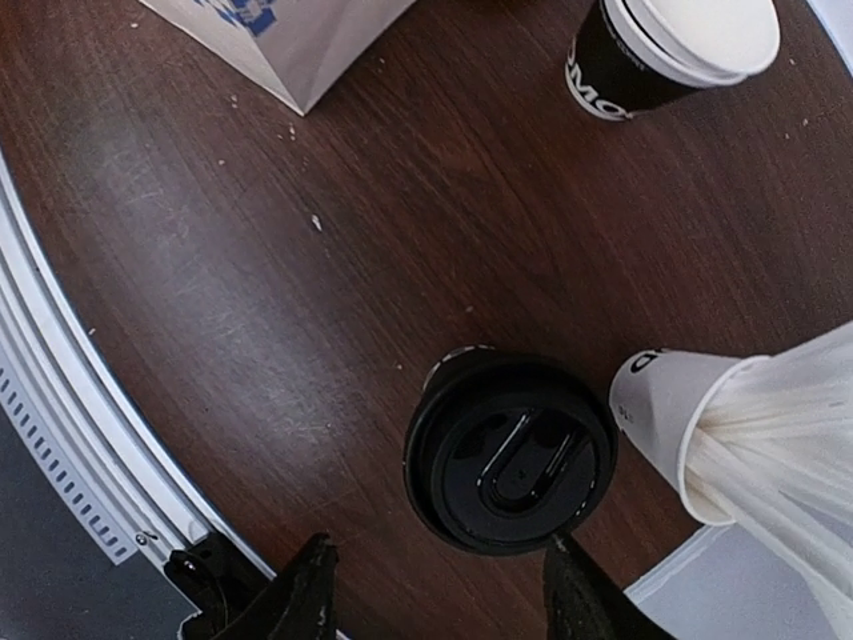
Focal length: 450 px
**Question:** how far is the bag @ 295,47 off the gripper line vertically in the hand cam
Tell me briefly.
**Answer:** Around 0.132 m up, I think.

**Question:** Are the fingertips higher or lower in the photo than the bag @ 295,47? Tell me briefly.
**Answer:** In the photo, the fingertips appear lower than the bag @ 295,47.

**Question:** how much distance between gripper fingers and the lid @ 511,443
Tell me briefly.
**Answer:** Close to 0.070 m.

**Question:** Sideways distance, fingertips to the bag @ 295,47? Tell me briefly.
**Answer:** Roughly 0.068 m left for the bag @ 295,47.

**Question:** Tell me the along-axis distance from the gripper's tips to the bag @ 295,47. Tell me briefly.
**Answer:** Roughly 0.157 m ahead of the tips.

